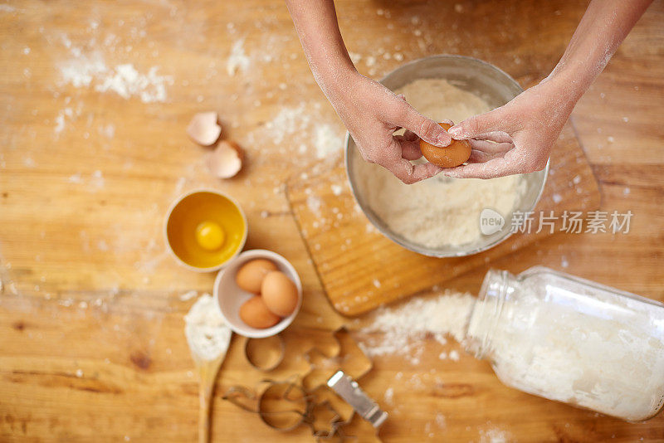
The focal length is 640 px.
The metal mixing bowl at (x=486, y=91) measures 232 mm across.
The real-world width of the white ceramic bowl at (x=240, y=296) is close to 106 mm.
The small bowl of brown eggs at (x=258, y=294) has a width of 106 mm.
The range from the camera to the small bowl of brown eggs at (x=258, y=294) is 793 mm.
As the crow flies, the metal mixing bowl at (x=486, y=91) to the small bowl of brown eggs at (x=258, y=294) is 368 mm.
